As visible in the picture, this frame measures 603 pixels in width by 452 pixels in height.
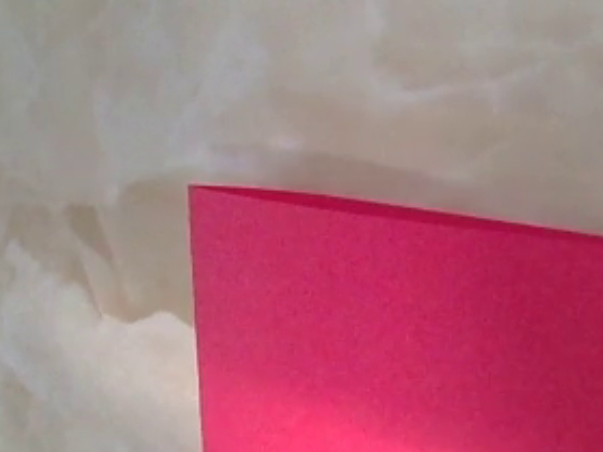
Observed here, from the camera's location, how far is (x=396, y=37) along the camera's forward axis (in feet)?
0.376

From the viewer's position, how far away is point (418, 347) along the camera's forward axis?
0.113 meters

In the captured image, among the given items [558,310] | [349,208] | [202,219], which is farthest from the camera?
[202,219]

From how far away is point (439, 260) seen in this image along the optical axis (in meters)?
0.110

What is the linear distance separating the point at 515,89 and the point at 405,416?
0.046m

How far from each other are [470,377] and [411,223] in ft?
0.071

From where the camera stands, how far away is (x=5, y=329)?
7.40 inches

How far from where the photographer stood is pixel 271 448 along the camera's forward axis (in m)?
0.136

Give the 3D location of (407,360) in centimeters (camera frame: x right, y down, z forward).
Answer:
(1.4, 1.8, 11.5)

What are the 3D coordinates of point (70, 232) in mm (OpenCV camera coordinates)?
(-42, 2, 168)

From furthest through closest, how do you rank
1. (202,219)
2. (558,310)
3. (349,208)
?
(202,219) > (349,208) > (558,310)

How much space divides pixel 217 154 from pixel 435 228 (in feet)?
0.143

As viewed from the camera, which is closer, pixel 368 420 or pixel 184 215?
pixel 368 420

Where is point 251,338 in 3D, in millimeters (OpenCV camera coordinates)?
(-8, 18, 136)

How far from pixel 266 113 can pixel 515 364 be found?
0.176 ft

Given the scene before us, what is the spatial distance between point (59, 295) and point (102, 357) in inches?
0.62

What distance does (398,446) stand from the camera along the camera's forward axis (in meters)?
0.117

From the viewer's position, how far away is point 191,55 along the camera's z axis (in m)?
0.141

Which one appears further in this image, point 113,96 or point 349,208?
point 113,96

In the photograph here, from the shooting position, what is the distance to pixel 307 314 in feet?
0.417

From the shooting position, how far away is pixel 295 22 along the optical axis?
126 millimetres

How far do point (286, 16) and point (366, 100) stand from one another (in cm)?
1.8

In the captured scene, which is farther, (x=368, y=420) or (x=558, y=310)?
(x=368, y=420)
